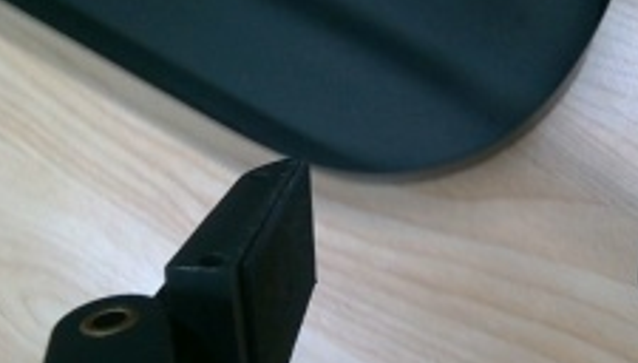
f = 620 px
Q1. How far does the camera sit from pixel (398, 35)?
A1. Estimated at 217 millimetres.

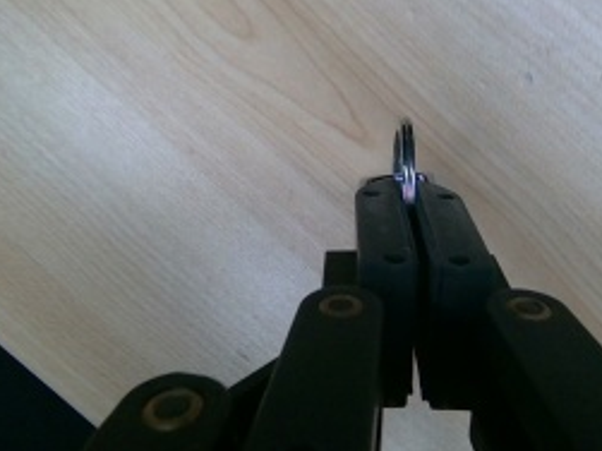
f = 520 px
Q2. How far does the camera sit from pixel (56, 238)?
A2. Estimated at 181 millimetres.

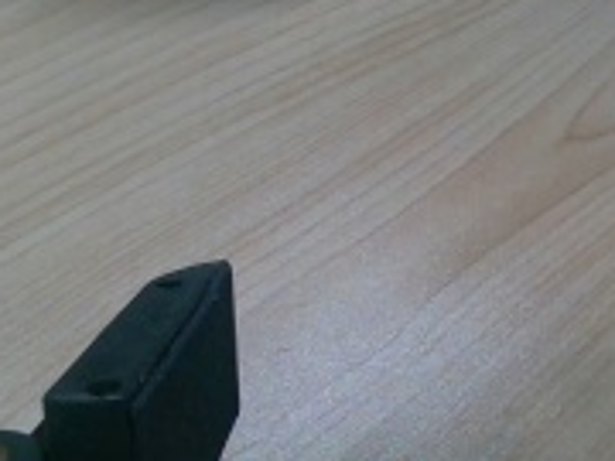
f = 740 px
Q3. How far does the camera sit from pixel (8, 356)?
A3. Estimated at 137 millimetres.

